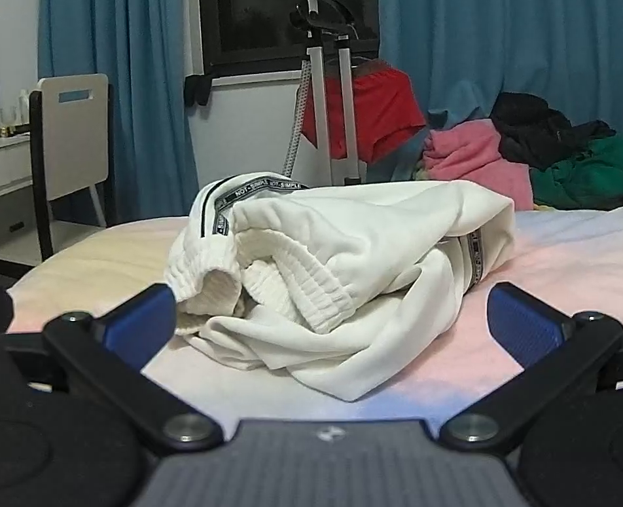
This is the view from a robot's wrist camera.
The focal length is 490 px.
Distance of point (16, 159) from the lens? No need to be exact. Looking through the camera, point (16, 159) is about 1.4 metres away.
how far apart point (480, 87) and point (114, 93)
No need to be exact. Measured in 3D, the distance from point (480, 87) to point (114, 93) is 1.5 metres.
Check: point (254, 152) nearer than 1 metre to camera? no
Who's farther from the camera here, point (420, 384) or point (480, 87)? Checking point (420, 384) against point (480, 87), the farther from the camera turns out to be point (480, 87).
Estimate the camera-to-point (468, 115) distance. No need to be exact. The range from the camera to point (468, 115) is 1.5 metres.
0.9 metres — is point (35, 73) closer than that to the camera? no
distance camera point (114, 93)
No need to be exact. Point (114, 93) sits 1.9 metres from the camera.
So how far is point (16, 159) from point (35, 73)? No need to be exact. The distance of point (16, 159) from point (35, 73) is about 0.9 metres.
